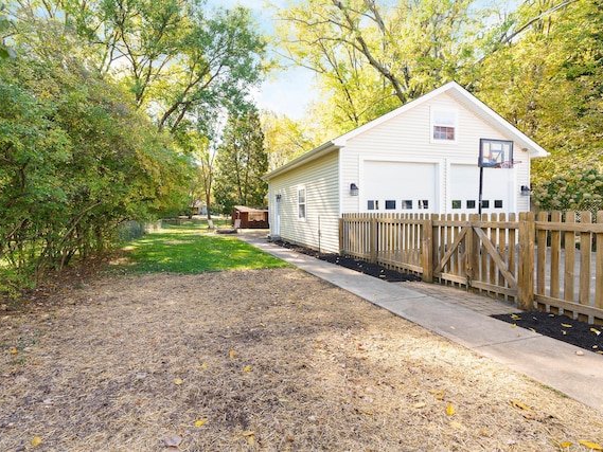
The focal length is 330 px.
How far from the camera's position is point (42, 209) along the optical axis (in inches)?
177

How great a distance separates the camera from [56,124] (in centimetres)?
478

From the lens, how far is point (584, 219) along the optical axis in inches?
152

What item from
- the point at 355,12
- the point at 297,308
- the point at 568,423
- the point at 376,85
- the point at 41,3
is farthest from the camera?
the point at 376,85

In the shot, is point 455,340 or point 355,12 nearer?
point 455,340

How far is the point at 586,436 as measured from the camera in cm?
198

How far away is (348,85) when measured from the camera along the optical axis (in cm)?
2151

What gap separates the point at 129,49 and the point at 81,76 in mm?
11370

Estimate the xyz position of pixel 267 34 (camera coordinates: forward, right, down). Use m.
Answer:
(18.02, -1.90, -10.55)

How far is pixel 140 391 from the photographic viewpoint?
2.47 meters

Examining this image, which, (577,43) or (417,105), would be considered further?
(577,43)

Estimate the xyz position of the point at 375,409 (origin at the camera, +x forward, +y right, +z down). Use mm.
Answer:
(2269, 502, 1254)

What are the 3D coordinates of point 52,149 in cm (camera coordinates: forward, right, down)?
(413, -324, -99)

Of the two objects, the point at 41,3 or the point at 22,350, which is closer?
the point at 22,350

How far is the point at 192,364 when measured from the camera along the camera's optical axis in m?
2.92

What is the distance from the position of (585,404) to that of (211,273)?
6.30 m

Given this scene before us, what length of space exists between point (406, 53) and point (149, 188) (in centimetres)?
1622

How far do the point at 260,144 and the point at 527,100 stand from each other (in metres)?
20.3

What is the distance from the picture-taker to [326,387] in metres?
2.53

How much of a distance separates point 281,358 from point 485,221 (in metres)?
3.86

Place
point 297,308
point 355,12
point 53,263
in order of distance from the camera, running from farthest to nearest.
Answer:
1. point 355,12
2. point 53,263
3. point 297,308

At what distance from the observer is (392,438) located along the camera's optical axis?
197 cm

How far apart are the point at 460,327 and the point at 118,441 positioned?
344 centimetres
